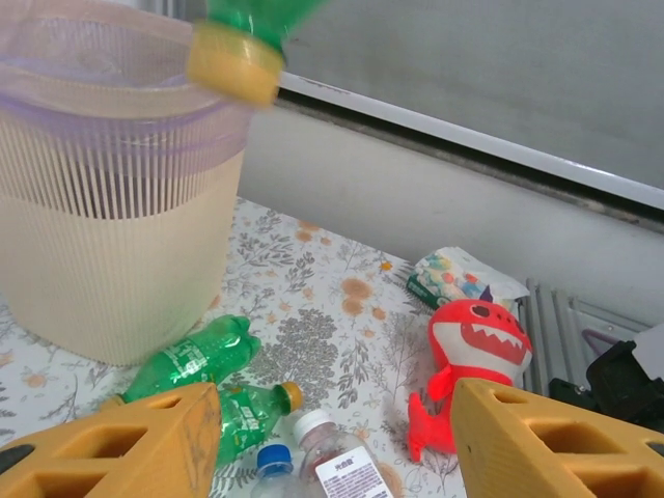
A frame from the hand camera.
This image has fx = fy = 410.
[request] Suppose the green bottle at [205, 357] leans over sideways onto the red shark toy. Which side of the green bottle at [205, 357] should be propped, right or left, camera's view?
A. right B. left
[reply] A
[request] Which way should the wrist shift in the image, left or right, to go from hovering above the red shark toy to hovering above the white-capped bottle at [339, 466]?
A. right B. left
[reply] B
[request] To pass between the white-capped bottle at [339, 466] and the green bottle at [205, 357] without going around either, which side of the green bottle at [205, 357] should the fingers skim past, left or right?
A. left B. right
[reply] B
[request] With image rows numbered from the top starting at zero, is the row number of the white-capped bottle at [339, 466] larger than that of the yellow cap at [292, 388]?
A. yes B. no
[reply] A
